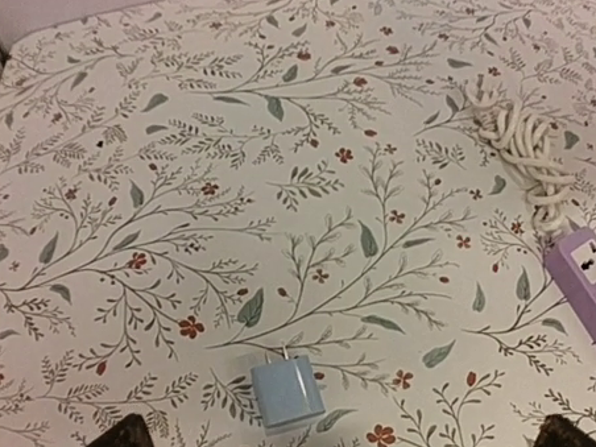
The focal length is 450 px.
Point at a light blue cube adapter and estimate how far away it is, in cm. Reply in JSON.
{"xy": [286, 389], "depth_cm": 28.3}
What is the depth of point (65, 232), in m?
0.352
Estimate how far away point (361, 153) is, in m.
0.423
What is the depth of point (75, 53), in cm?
47.3
